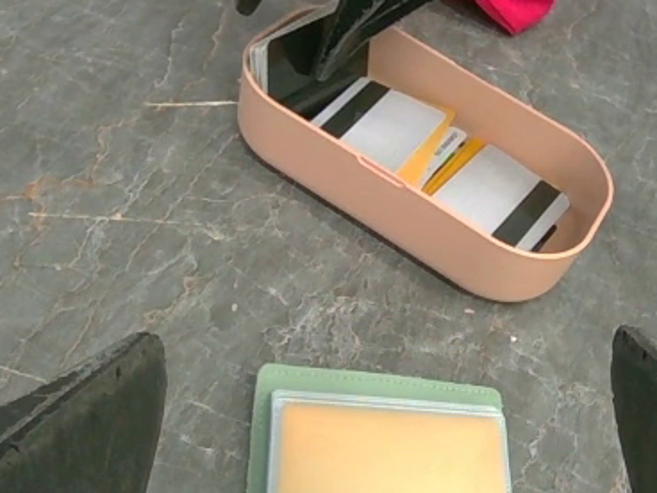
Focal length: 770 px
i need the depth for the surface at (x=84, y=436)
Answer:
0.112 m
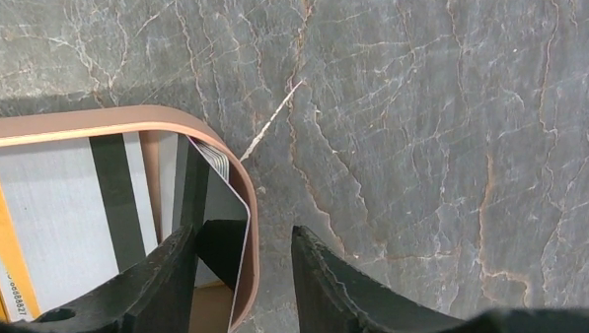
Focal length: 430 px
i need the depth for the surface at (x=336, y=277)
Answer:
0.097 m
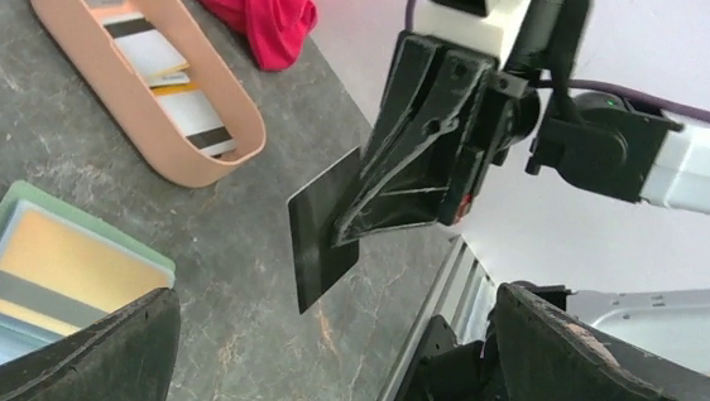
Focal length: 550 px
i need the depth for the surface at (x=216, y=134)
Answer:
0.435 m
